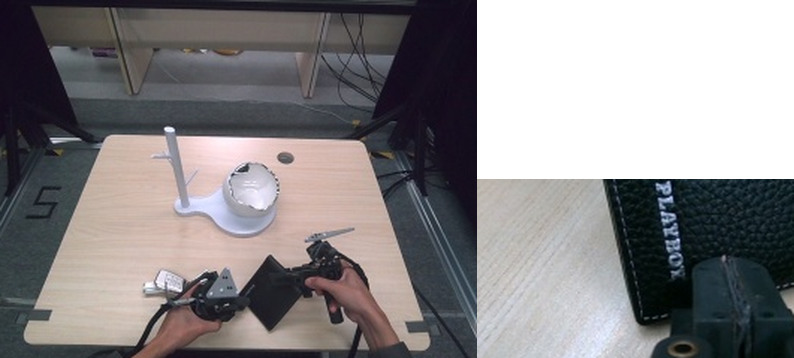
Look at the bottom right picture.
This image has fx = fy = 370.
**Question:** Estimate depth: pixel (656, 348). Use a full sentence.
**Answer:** Pixel (656, 348) appears at a camera distance of 6.9 cm.

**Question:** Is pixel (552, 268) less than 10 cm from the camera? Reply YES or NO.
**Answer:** NO

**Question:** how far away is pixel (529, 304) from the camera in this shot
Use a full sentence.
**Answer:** Relative to the camera, pixel (529, 304) sits at a depth of 12.5 cm.

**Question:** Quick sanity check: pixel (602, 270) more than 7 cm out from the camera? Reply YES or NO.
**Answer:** YES

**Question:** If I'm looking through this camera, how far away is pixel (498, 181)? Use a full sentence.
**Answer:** The range from the camera to pixel (498, 181) is 15.4 cm.

